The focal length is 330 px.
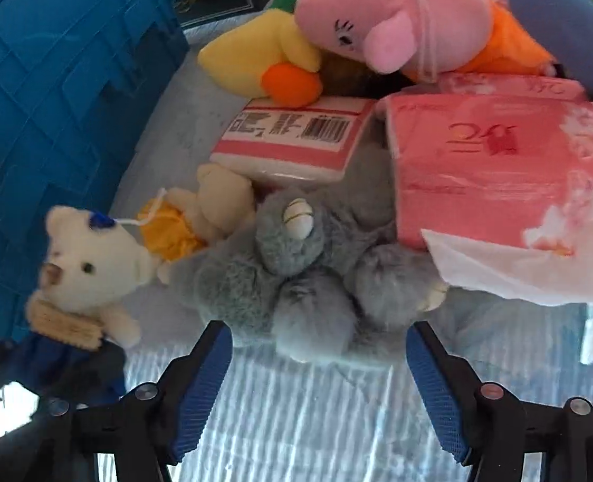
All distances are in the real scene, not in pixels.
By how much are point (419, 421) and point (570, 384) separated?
0.128 meters

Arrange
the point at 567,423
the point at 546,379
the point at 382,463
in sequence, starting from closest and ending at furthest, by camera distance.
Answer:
1. the point at 567,423
2. the point at 546,379
3. the point at 382,463

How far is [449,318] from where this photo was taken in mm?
203

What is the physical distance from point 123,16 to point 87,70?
0.084 metres

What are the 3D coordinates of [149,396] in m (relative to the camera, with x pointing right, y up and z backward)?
(-0.042, -0.043, -0.076)

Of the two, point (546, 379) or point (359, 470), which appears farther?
point (359, 470)

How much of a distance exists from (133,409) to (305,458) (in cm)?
22.9

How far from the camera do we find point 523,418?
2.29 inches

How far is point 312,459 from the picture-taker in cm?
23.7

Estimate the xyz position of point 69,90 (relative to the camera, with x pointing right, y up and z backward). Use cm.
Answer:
(-20.5, 13.1, -21.3)

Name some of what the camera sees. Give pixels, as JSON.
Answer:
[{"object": "grey fluffy toy", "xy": [314, 281]}]

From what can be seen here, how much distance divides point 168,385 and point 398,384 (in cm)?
22.0

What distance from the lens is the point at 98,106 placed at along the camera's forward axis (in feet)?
0.841

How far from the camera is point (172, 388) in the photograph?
81mm

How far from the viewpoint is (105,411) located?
73 mm

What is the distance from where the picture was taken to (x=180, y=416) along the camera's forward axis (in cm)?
7.3

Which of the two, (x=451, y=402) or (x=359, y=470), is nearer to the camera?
(x=451, y=402)

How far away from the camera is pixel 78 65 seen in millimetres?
215
